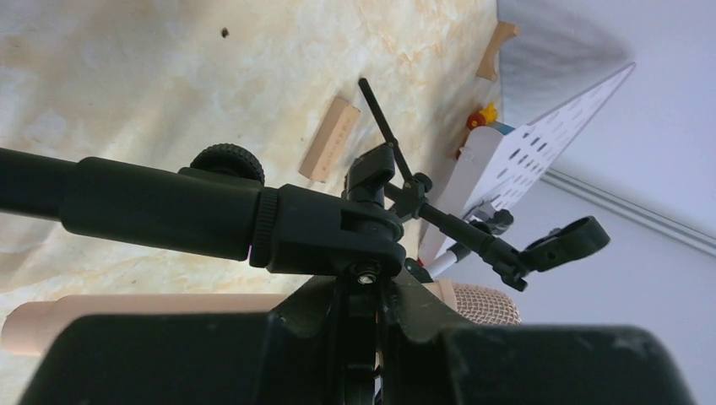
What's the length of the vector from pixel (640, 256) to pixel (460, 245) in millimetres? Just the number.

537

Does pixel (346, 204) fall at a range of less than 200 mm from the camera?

yes

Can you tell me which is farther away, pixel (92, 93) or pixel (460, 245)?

pixel (460, 245)

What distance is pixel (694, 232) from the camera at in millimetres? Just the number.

741

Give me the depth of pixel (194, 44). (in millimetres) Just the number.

205

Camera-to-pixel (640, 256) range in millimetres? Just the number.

781

